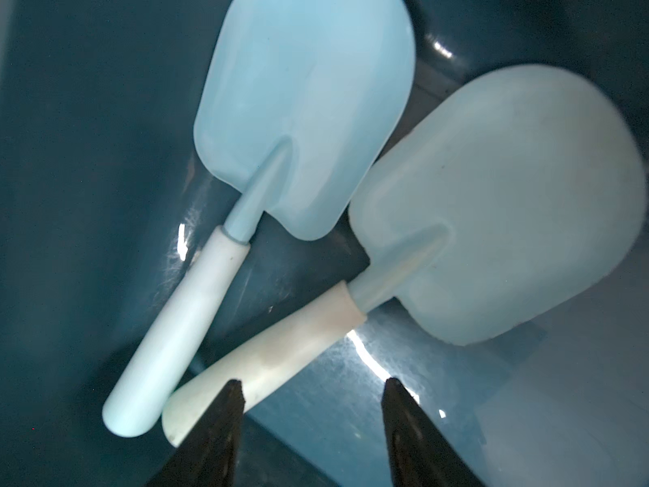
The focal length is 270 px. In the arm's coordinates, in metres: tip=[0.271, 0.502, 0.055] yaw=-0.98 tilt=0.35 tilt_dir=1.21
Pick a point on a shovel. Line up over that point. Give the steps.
Shovel: pixel (497, 212)
Where the gripper would land: (335, 339)
Error right in the image ≈ 0.059 m
Error up in the image ≈ 0.059 m
Image right, in the arm's axes = (cos(yaw), sin(yaw)) = (cos(-0.98), sin(-0.98)) = (0.557, -0.830)
Image up, in the arm's axes = (-sin(yaw), cos(yaw)) = (0.830, 0.557)
Move = error right × image right + error up × image up = 0.059 × (0.557, -0.830) + 0.059 × (0.830, 0.557) = (0.082, -0.016) m
Target = tip + move = (0.271, 0.502) + (0.082, -0.016) = (0.353, 0.486) m
Distance to move = √(0.082² + (-0.016)²) = 0.084 m
Lined up to begin with (within 0.02 m)? 0.084 ≥ 0.02, so no
